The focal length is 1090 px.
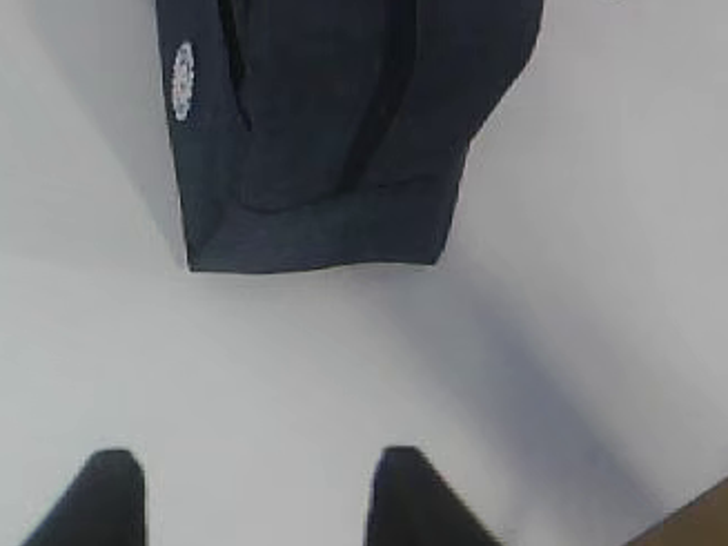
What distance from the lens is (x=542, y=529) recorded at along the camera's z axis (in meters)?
0.479

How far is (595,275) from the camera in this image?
528 millimetres

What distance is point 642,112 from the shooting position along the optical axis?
56.6 centimetres

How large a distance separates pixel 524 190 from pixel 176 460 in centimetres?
21.1

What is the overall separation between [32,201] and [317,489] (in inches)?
7.13

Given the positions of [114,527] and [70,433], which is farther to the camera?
[70,433]

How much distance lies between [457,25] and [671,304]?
22.4 cm

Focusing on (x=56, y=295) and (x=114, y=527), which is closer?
(x=114, y=527)

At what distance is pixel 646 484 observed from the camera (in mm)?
495

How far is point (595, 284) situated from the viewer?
0.526 meters

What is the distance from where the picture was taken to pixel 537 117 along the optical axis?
21.82 inches

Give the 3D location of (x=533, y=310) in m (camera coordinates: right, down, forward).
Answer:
(0.077, 0.017, 0.515)

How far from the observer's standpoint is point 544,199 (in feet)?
1.764

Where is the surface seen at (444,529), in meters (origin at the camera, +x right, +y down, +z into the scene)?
(0.007, 0.023, 0.099)

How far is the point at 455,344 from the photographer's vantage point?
1.643 feet

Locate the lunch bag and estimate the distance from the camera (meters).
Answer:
(348, 32), 0.358 meters

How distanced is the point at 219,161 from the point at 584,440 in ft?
0.670
